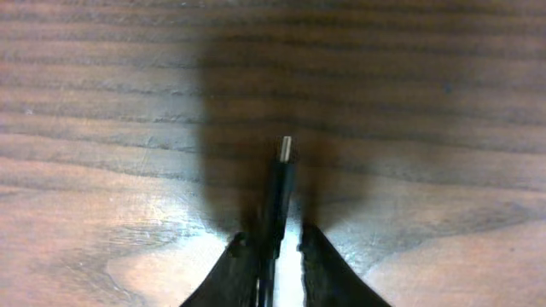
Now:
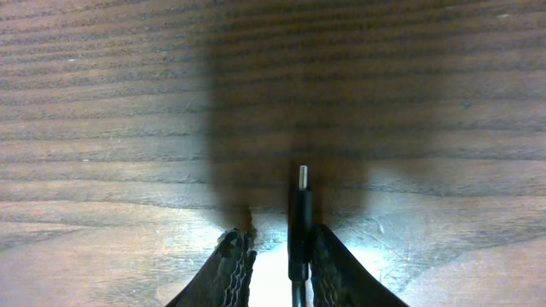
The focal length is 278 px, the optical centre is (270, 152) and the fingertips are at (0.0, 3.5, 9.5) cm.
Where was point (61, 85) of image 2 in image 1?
[2, 18]
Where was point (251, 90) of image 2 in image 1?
[226, 49]
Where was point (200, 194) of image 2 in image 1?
[161, 161]
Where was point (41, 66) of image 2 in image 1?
out of view
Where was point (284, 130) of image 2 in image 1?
[259, 98]
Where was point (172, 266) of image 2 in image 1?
[126, 238]
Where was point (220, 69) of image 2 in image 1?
[194, 21]
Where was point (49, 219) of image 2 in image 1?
out of view
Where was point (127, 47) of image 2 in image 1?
out of view
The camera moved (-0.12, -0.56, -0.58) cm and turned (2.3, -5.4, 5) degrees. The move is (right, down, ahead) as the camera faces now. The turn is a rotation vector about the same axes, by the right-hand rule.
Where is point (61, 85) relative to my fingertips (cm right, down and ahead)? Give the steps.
Same point in image 1: (2, 18)
Lens distortion: small
Without the rotation = (2, 18) rotated by (-2.3, 5.4, -5) degrees = (43, 62)
Shift in y = 62 - 85 = -23 px
Pixels from centre = 62 - 152 = -90 px
Depth = (focal length × move down - pixels from centre × move ahead) / shift = (278 × (-0.56) - (-90) × (-0.58)) / (-23) = (-155.68 - 52.2) / (-23) = -207.88 / (-23) = 9.0 cm
Right of the camera = (x - centre x) × depth / focal length = (61 - 270) × 9.0 / 278 = -6.8 cm
Down from the camera = (y - centre y) × depth / focal length = (85 - 152) × 9.0 / 278 = -2.2 cm
Offset = (right, down, depth) - fingertips = (-6.8, -2.2, 9.0) - (0.0, 3.5, 9.5) = (-6.8, -5.7, -0.5) cm
Would the fingertips close on that exact spot? no
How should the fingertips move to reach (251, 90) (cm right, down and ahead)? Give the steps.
Same point in image 1: (226, 49)
Lens distortion: small
Without the rotation = (226, 49) rotated by (-2.3, 5.4, -5) degrees = (245, 66)
Shift in y = 66 - 90 = -24 px
Pixels from centre = 66 - 152 = -86 px
Depth = (focal length × move down - pixels from centre × move ahead) / shift = (278 × (-0.56) - (-86) × (-0.58)) / (-24) = (-155.68 - 49.88) / (-24) = -205.56 / (-24) = 8.6 cm
Right of the camera = (x - centre x) × depth / focal length = (251 - 270) × 8.6 / 278 = -0.6 cm
Down from the camera = (y - centre y) × depth / focal length = (90 - 152) × 8.6 / 278 = -1.9 cm
Offset = (right, down, depth) - fingertips = (-0.6, -1.9, 8.6) - (0.0, 3.5, 9.5) = (-0.6, -5.4, -0.9) cm
Would the fingertips close on that exact spot? no
